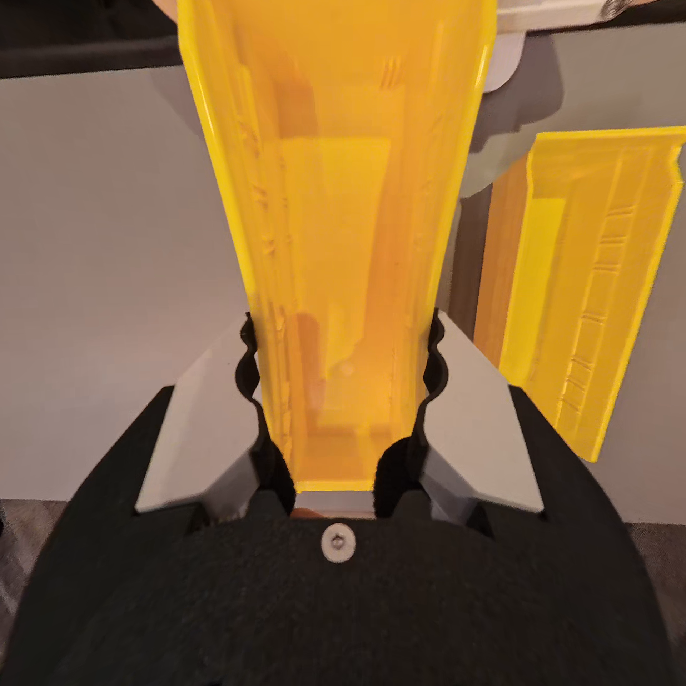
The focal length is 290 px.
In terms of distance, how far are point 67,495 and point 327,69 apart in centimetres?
69.8

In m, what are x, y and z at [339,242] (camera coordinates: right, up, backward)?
(-0.003, 0.072, -0.207)

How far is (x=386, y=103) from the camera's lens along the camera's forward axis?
175mm

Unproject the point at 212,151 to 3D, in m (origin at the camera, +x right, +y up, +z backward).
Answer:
(-0.048, 0.070, -0.106)

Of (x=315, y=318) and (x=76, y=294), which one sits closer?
(x=315, y=318)

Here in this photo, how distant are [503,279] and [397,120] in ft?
0.53

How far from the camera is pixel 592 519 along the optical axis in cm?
5.7

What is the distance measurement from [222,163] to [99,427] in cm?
50.3

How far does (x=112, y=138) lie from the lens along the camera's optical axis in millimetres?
314

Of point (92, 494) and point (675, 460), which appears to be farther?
point (675, 460)

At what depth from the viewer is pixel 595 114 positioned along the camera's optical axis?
0.28 metres

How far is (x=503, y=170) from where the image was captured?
299mm

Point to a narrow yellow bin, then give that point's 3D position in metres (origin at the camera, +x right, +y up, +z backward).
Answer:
(334, 222), at (-0.006, 0.085, -0.202)

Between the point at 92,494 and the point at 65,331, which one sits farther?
the point at 65,331

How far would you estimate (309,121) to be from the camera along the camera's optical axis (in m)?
0.18

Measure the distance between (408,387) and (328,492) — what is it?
13.55 inches

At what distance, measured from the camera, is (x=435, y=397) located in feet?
0.28

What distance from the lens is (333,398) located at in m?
0.26
